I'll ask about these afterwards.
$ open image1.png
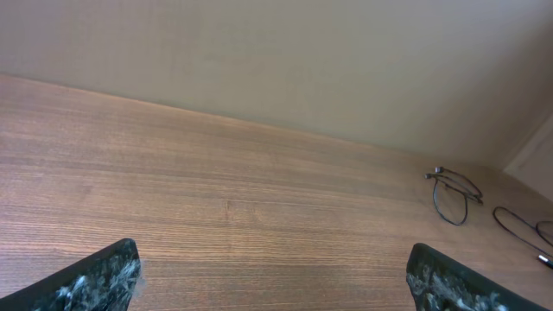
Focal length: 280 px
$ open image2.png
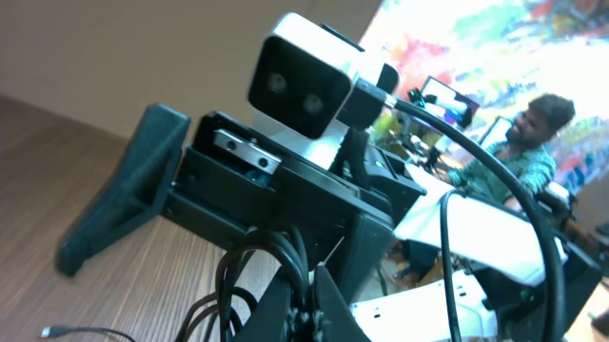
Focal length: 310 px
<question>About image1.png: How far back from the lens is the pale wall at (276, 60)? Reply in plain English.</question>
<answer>It's roughly 23 inches from the lens.</answer>
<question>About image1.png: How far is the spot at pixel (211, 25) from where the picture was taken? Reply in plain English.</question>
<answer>Roughly 21 inches from the viewpoint.</answer>
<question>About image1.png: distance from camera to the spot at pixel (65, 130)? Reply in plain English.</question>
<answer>Around 16 inches.</answer>
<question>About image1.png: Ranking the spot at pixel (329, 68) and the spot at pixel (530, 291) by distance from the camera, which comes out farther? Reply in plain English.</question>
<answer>Probably the spot at pixel (329, 68).</answer>
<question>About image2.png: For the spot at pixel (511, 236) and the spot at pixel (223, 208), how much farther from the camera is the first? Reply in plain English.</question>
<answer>Just about 5 inches.</answer>
